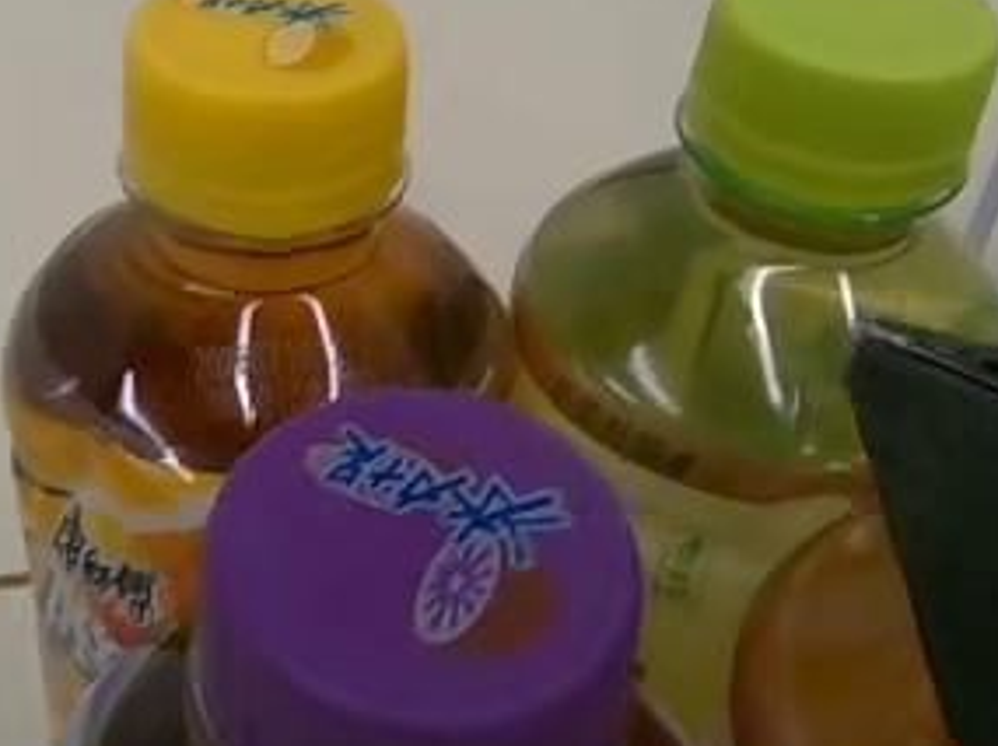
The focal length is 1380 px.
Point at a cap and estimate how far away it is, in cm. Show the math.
Position in the image: (418, 621)
Endpoints: (197, 639), (635, 639)
Apparent span = 635 - 197 = 438 px
Real span: about 2.6 cm
Distance from the camera = focal length * real span / apparent span = 1380 * 2.6 / 438 = 8.2 cm
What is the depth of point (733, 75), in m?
0.135
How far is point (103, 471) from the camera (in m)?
0.148
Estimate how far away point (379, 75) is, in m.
0.132
